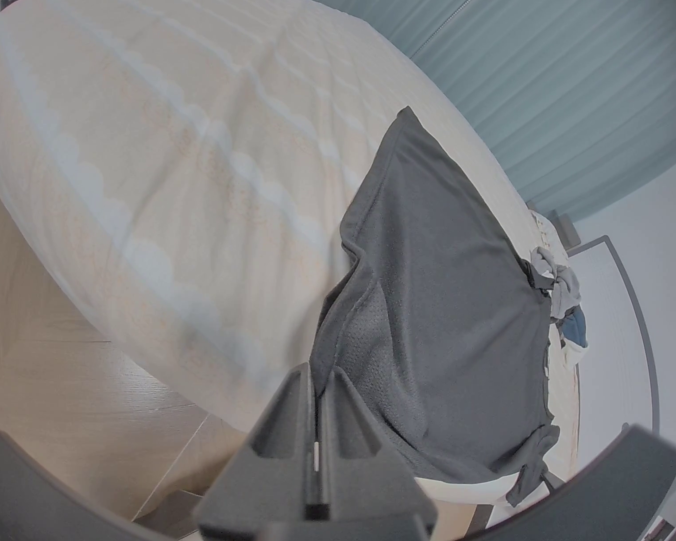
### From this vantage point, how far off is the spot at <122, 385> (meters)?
Looks like 0.298 meters.

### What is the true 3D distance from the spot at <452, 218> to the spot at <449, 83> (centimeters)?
roughly 153.8 centimeters

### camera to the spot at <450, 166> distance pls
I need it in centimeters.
28.3 centimeters from the camera.

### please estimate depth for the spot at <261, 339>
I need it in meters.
Somewhere near 0.100 meters.

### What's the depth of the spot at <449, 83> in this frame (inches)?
Estimated at 44.0 inches.

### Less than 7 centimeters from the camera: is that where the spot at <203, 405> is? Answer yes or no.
no

